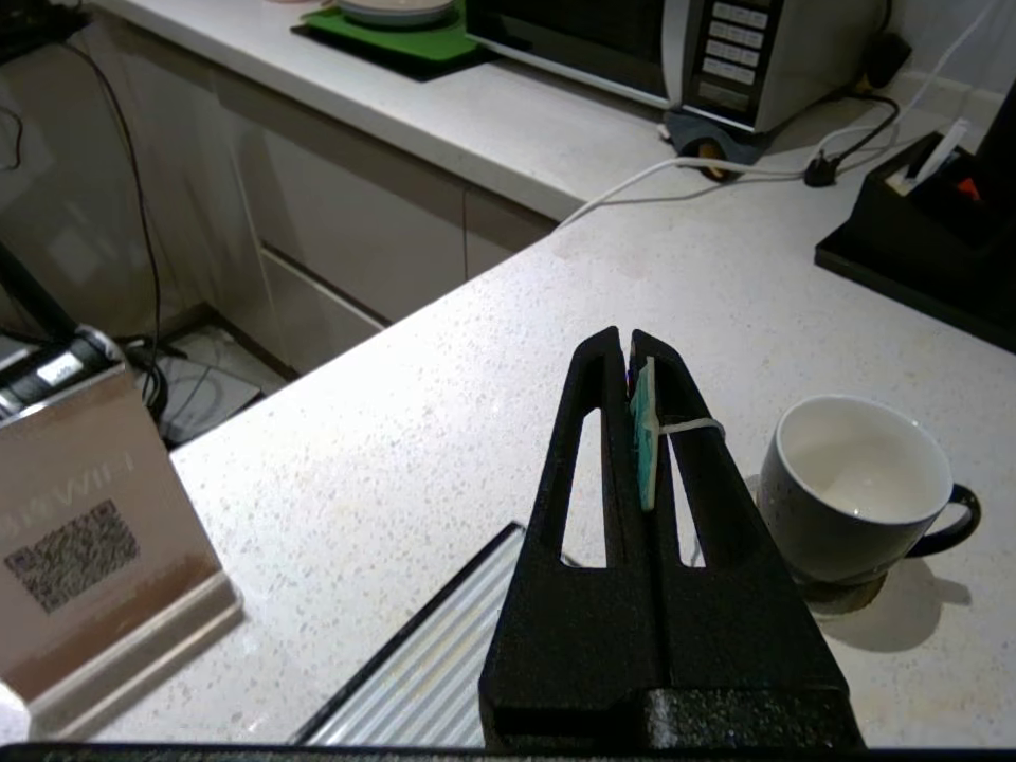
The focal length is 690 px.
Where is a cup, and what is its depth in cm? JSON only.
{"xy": [858, 488], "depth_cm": 40.6}
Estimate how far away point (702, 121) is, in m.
0.828
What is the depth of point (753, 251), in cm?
68.5
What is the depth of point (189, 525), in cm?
34.5
